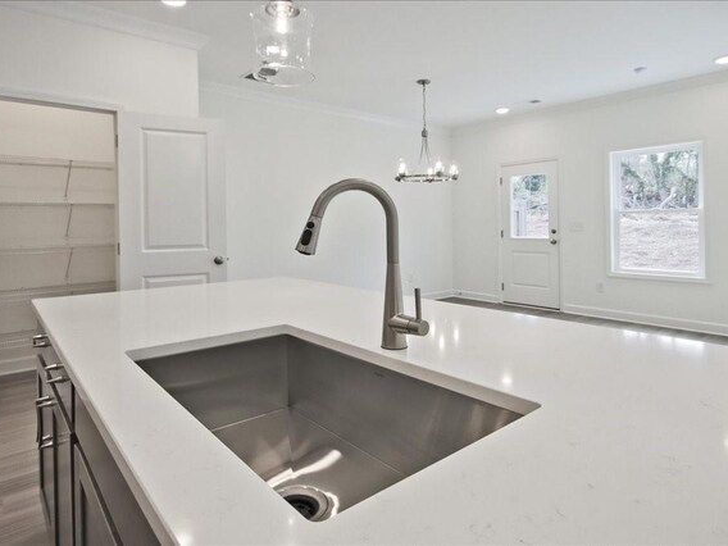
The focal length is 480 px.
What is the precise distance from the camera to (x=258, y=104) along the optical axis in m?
5.32

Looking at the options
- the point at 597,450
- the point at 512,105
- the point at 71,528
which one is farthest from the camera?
the point at 512,105

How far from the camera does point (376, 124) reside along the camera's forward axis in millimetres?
6545

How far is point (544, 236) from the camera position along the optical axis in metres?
6.58

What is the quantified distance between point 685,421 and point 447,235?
698 cm

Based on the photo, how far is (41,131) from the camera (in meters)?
4.19

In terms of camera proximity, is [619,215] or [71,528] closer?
[71,528]

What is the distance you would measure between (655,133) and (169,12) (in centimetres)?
505

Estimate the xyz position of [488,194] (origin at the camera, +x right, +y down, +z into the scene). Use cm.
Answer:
(186, -117, 710)

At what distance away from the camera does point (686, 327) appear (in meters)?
5.26

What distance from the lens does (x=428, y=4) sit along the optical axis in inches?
131

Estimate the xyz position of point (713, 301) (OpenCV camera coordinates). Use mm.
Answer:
(3690, 306, 5065)

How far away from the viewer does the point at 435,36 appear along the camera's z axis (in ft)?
12.7

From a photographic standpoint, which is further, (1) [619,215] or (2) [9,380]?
(1) [619,215]

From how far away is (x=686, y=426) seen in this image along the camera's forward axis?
70 cm

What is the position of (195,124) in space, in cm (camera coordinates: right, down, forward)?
(-128, -112, 360)

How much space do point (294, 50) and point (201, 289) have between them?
109cm

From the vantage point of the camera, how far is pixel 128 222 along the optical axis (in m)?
3.39

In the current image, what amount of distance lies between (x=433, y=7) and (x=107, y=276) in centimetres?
374

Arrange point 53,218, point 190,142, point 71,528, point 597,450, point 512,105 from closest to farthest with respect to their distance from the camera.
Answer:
point 597,450 → point 71,528 → point 190,142 → point 53,218 → point 512,105

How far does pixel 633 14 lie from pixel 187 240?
12.2 feet

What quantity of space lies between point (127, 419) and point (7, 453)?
2517 mm
